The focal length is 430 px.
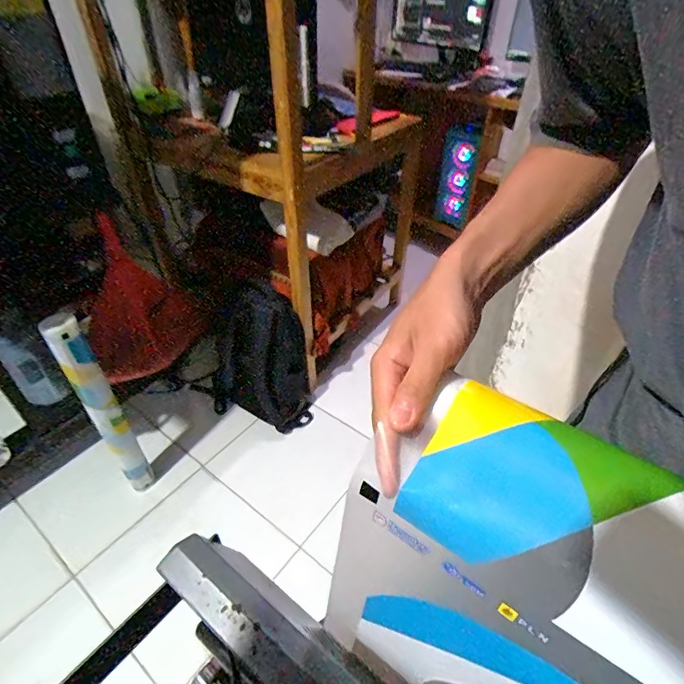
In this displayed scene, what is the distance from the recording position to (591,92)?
33.8 centimetres

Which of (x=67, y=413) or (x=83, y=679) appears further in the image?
(x=67, y=413)

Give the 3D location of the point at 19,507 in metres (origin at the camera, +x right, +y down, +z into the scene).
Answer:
(-0.861, 0.440, 1.134)

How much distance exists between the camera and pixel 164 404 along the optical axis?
1375 millimetres

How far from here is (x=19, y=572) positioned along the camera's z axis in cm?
106.4

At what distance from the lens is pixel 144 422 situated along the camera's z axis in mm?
1329

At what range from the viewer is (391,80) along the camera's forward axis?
200.9cm

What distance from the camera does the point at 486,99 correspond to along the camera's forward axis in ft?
6.401

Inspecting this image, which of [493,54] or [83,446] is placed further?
[493,54]

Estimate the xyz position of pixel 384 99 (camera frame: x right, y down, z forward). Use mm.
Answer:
(201, -1151, 2021)

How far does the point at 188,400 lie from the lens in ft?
4.577

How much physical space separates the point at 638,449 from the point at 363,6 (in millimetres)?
1223

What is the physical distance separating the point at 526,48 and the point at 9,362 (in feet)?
7.250

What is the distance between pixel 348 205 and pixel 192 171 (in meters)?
0.502

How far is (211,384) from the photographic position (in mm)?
1432

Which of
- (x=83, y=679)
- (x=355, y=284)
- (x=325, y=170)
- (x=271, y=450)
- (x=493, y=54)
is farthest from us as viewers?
(x=493, y=54)

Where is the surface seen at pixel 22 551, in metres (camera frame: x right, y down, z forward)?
(-0.814, 0.535, 1.083)

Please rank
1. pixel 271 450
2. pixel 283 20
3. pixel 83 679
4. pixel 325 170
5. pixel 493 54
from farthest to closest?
1. pixel 493 54
2. pixel 271 450
3. pixel 325 170
4. pixel 283 20
5. pixel 83 679

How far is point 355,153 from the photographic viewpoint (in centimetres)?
124.6

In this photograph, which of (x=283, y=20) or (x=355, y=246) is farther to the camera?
(x=355, y=246)

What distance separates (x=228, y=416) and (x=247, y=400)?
0.265ft

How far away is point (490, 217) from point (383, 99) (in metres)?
1.968

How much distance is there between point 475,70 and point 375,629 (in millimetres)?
2213
